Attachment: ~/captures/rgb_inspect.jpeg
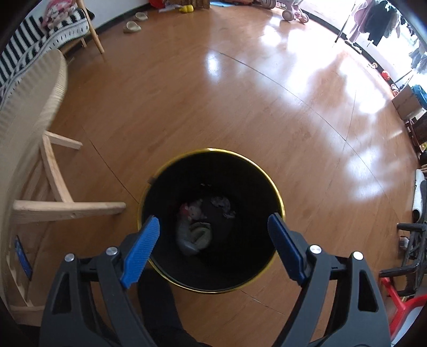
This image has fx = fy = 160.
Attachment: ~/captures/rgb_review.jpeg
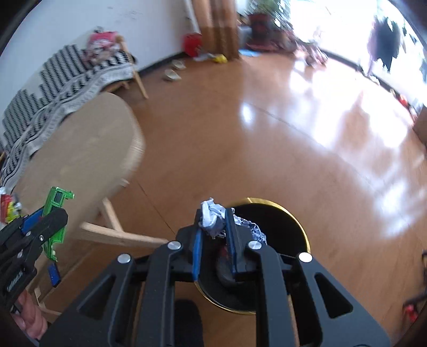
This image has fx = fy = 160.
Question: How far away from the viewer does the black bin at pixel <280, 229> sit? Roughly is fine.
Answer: 35 cm

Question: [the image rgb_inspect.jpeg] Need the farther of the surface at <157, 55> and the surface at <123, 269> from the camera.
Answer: The surface at <157, 55>

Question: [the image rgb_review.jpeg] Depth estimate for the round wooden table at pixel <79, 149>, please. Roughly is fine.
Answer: 25 cm

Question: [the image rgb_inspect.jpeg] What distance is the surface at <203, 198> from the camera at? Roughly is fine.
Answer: 45 cm

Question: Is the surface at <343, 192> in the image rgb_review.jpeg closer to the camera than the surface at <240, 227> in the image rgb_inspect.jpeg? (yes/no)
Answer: No

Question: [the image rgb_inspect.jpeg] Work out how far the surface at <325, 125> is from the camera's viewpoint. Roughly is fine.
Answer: 62 cm

